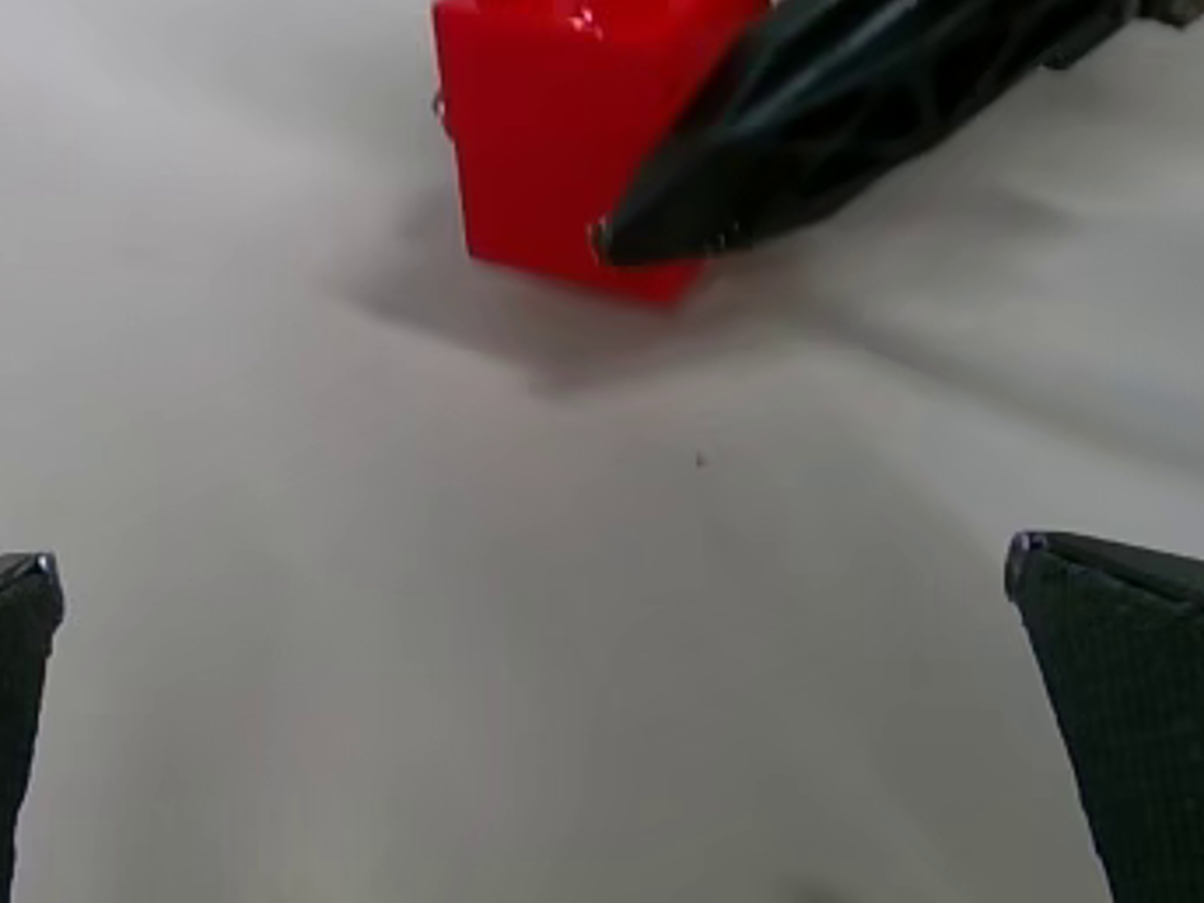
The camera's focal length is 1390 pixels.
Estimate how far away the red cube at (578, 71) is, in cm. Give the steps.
Real size ≈ 3.1 cm
Opposite edges: (436, 34), (690, 101)
Size in the image = √((690 − 436)² + (101 − 34)²) = 263 px
Depth = focal length × real size ÷ size in the image = 1390 × 3.1 ÷ 263 = 16.4 cm
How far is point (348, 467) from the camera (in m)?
0.17
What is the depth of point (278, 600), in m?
0.15
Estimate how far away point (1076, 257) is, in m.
0.19
